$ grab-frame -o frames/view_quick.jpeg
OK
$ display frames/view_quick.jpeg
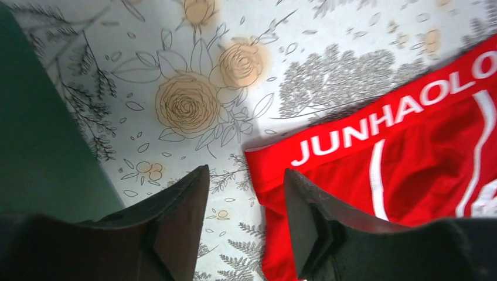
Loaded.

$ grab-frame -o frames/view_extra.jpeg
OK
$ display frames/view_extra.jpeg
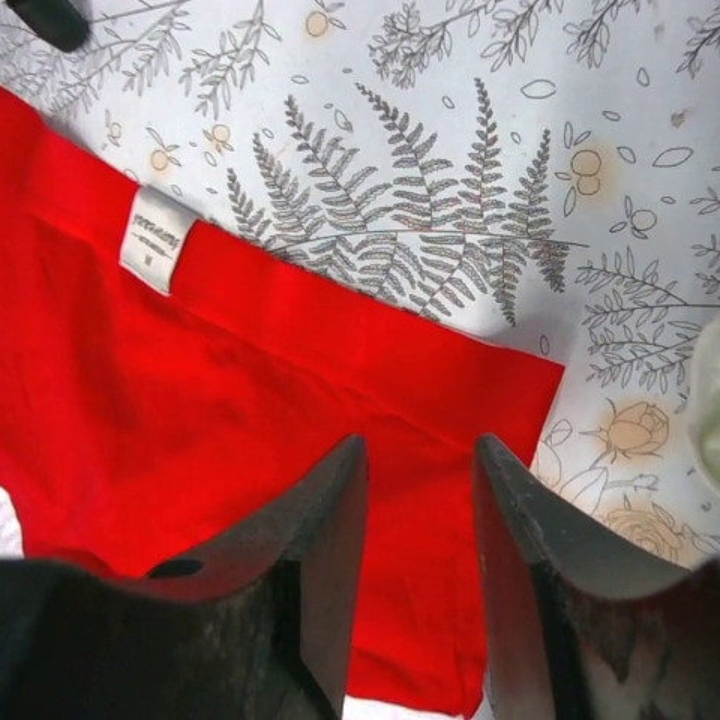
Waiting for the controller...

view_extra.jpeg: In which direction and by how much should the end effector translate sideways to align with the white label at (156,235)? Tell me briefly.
Estimate: 10.8 cm to the left.
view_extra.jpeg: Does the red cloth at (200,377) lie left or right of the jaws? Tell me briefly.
Left, judging by the image.
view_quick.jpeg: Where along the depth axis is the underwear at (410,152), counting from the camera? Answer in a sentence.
I'd estimate 21.4 cm.
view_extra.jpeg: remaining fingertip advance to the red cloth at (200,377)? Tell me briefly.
8.7 cm more.
